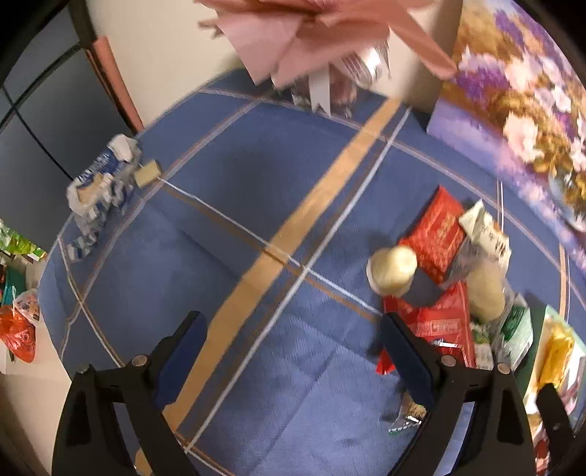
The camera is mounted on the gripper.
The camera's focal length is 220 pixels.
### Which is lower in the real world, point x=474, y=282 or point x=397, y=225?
point x=397, y=225

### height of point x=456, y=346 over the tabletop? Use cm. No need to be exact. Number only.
6

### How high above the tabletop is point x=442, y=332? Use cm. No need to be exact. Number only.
5

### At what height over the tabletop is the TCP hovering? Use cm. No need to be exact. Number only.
6

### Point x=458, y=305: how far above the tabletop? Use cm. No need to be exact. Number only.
5

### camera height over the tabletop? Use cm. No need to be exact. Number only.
19

